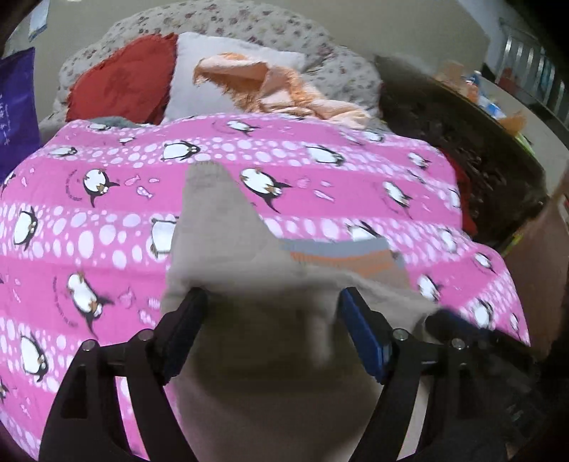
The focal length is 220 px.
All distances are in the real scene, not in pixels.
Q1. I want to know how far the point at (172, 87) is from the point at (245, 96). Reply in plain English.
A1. 22.6 centimeters or so.

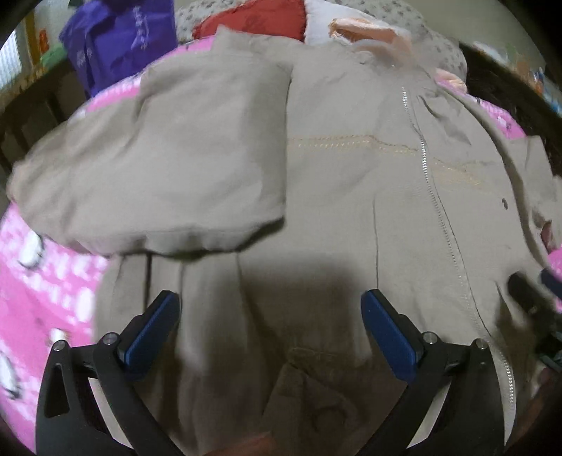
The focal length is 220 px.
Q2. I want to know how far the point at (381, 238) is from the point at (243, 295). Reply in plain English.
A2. 8.2 centimeters or so.

